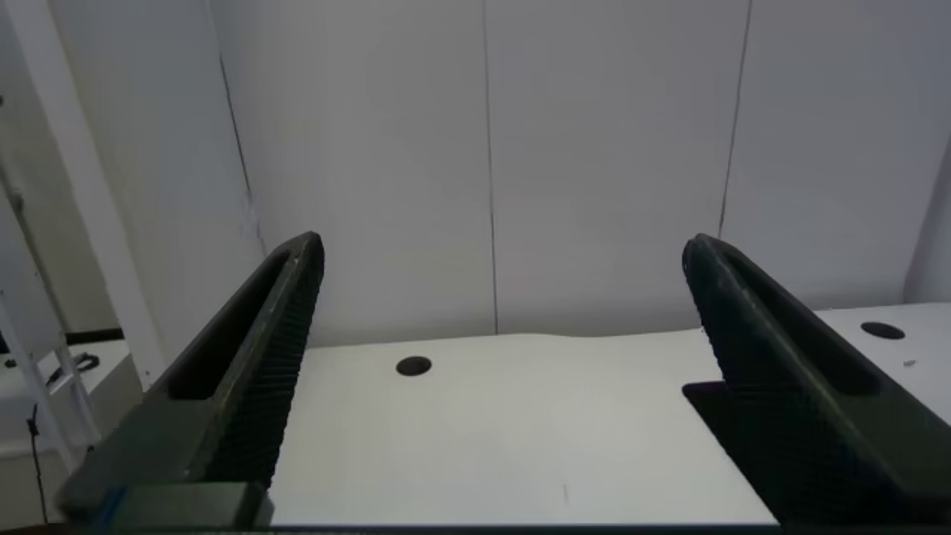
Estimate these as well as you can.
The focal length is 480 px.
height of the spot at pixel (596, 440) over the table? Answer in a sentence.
It's 0.0 centimeters up.
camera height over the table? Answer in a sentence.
It's 43.4 centimeters up.
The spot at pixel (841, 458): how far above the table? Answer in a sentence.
Its height is 38.1 centimeters.
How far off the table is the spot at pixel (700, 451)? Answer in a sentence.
Its height is 0.0 centimeters.
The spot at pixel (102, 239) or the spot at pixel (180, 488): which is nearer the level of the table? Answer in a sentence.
It's the spot at pixel (102, 239).
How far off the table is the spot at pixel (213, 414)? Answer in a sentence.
It's 38.9 centimeters up.
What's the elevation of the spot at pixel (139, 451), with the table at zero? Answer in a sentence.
It's 38.9 centimeters up.
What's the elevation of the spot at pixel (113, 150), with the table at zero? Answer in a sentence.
Its height is 39.9 centimeters.
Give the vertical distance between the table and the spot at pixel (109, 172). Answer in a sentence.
Its height is 38.2 centimeters.
